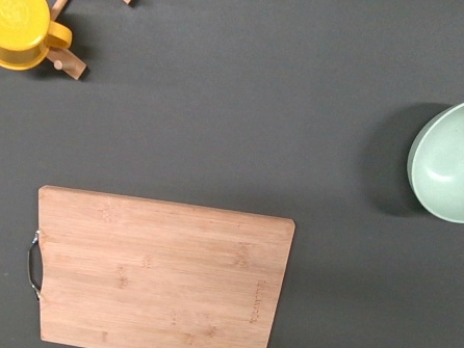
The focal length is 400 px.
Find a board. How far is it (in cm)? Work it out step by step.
Position in the image: (149, 278)
Edge pixels: (43, 264), (278, 297)
Size in pixels = √((278 − 43)² + (297 − 264)²) = 237 px
Actual size ≈ 32.4 cm
Distance from the camera = focal length × actual size / size in pixels = 400 × 32.4 / 237 = 54.7 cm
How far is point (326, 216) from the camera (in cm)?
51.0
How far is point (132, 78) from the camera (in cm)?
47.5
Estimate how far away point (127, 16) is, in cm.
45.3
